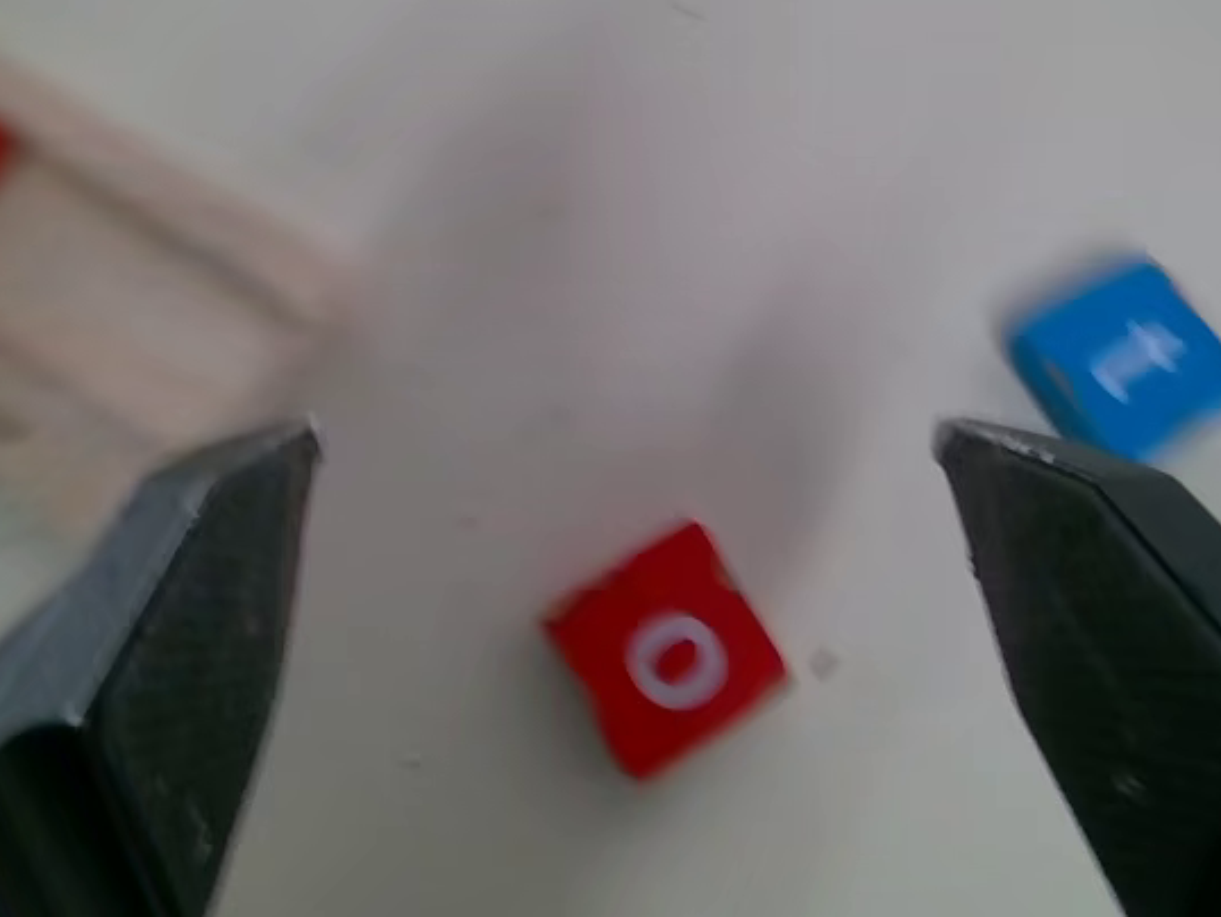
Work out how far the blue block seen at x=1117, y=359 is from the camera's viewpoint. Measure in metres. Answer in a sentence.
Relative to the camera, the blue block seen at x=1117, y=359 sits at a depth of 0.153 metres.
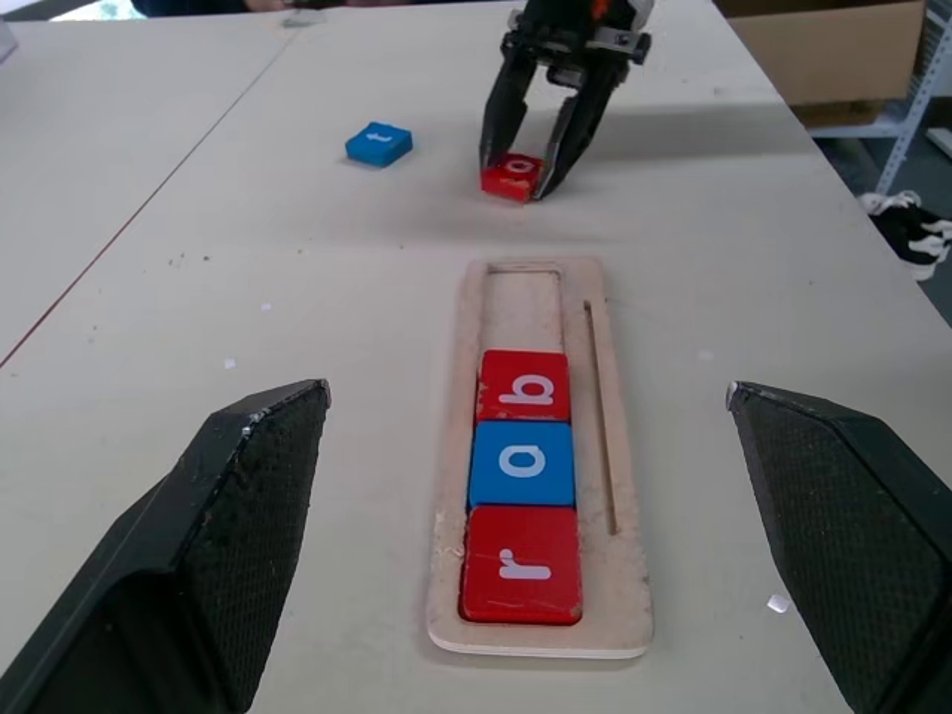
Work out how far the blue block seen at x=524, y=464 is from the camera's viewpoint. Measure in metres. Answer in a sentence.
Relative to the camera, the blue block seen at x=524, y=464 sits at a depth of 0.184 metres.
